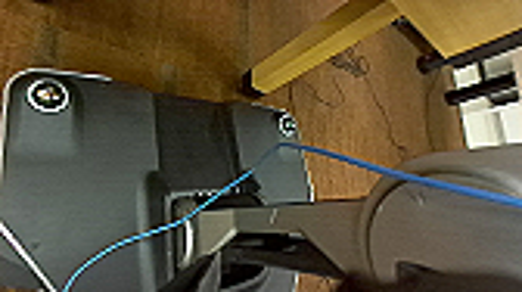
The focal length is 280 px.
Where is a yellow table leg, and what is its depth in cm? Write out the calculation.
Location: (312, 48)
Endpoints: (312, 26), (329, 56)
Size in the image = sqrt((329 - 312)^2 + (56 - 26)^2) = 34 px
True size: about 9.7 cm
Distance from the camera = focal length * true size / size in the image = 280 * 9.7 / 34 = 79.9 cm
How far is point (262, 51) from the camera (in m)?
1.20
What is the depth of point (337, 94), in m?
1.50
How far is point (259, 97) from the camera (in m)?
1.10
